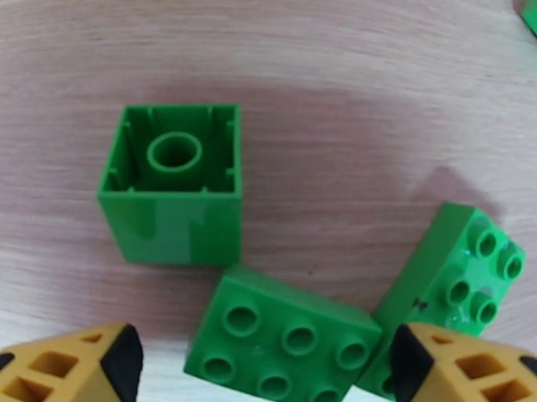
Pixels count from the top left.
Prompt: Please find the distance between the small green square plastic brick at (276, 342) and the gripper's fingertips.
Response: 4 millimeters.

